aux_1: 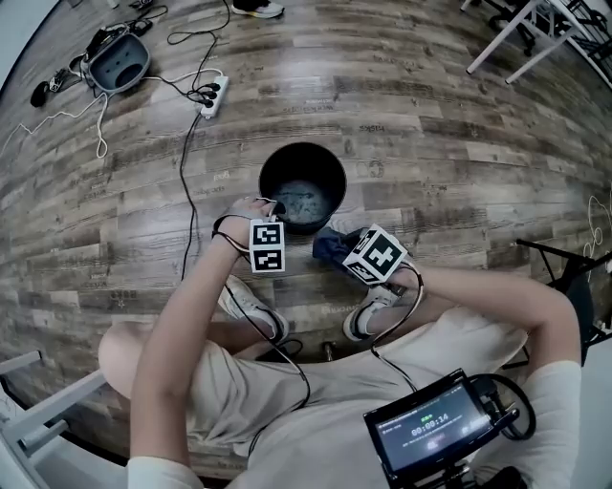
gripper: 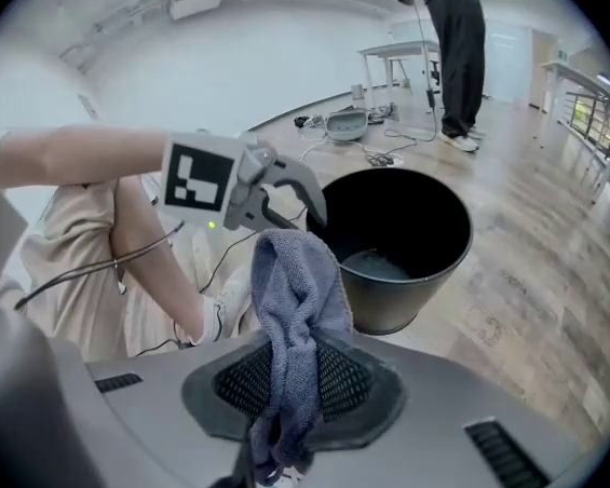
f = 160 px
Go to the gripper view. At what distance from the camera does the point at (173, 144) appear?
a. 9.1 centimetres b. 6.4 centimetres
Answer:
a. 9.1 centimetres
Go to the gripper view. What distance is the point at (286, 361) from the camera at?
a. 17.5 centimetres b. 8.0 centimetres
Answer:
b. 8.0 centimetres
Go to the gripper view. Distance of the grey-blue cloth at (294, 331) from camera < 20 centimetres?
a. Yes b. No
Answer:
a. Yes
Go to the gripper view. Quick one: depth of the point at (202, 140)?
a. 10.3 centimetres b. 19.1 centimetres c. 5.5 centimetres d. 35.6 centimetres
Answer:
a. 10.3 centimetres
